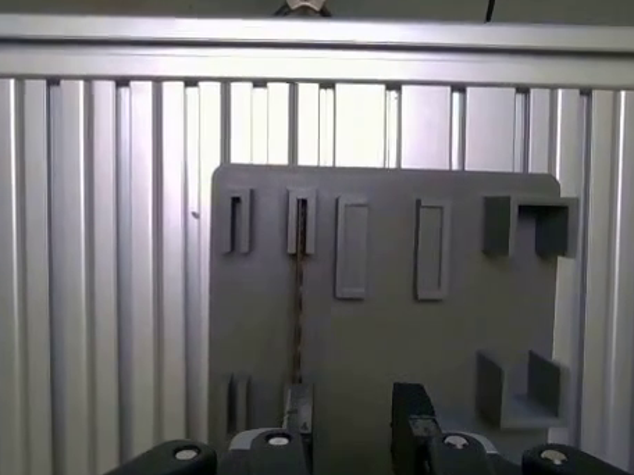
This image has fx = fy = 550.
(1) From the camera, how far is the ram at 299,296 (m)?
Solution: Around 0.319 m.
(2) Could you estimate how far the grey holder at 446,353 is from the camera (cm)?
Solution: I'd say 32.8 cm.
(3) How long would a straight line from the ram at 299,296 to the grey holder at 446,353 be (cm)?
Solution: It comes to 9.5 cm.
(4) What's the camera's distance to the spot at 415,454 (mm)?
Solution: Roughly 123 mm.
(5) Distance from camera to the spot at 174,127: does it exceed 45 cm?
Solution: no
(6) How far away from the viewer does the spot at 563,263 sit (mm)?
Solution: The spot at 563,263 sits about 337 mm away.
